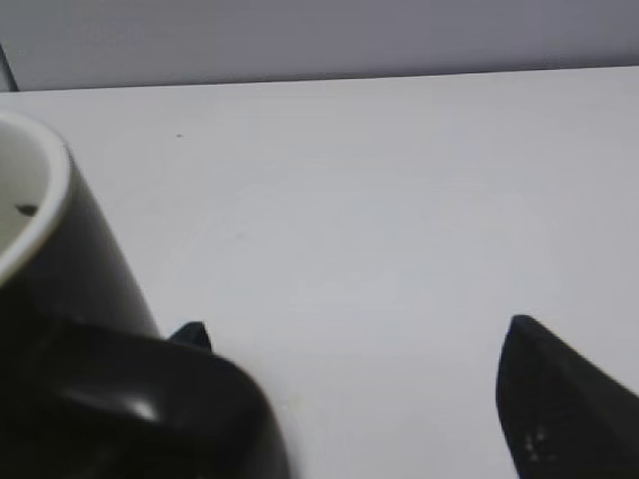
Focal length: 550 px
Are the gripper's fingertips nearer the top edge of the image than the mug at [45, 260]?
No.
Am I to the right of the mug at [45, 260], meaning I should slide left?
Yes.
